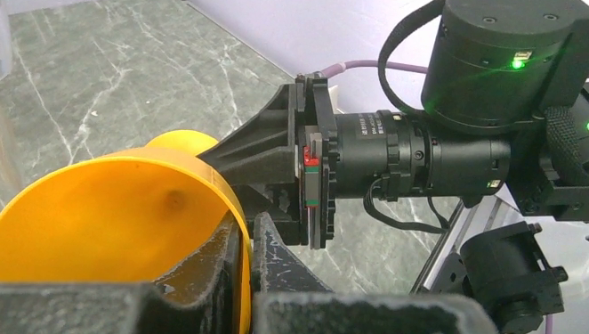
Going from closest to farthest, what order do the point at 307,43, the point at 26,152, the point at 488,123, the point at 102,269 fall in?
the point at 102,269 < the point at 488,123 < the point at 26,152 < the point at 307,43

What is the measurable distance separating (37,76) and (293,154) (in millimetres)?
473

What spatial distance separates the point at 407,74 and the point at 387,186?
17.88 inches

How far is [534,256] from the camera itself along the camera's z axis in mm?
358

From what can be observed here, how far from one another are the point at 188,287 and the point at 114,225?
88 millimetres

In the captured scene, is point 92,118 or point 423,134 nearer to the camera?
point 423,134

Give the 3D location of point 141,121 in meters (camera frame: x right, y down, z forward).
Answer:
(-0.207, -0.062, 0.509)

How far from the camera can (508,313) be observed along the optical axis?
34.9 cm

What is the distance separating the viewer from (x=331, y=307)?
1.31 inches

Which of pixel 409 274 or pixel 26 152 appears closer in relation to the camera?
pixel 26 152

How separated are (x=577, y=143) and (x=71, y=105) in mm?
525

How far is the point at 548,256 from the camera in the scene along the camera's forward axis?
1.148 ft

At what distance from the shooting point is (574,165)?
215 mm

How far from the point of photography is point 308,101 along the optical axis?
0.263 meters

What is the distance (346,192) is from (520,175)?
0.354 feet

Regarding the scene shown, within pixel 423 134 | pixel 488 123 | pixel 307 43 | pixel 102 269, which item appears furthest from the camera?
pixel 307 43

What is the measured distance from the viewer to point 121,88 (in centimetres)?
54.0

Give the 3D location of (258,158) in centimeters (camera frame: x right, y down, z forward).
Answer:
(-2.0, -0.5, 20.7)

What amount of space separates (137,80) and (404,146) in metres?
0.461

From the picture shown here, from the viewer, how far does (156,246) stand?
6.39 inches

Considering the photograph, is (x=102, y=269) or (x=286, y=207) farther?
(x=286, y=207)

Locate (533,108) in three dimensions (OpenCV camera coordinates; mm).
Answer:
(130, -32, 218)

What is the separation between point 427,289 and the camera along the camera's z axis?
1.574ft
